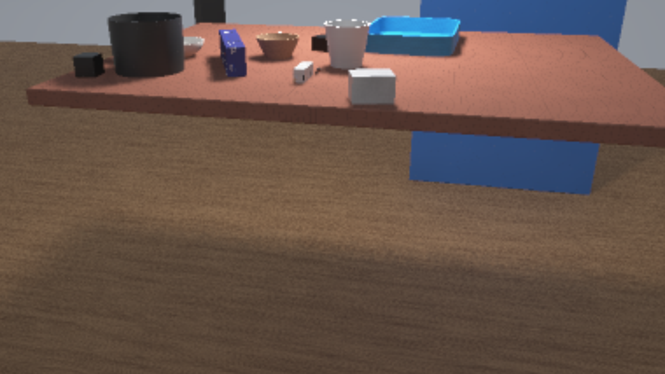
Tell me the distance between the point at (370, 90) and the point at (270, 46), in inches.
14.4 in

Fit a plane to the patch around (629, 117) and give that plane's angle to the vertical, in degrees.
89 deg

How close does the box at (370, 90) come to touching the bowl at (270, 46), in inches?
11.6 in

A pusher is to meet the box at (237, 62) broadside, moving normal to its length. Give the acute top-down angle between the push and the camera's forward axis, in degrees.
76 deg

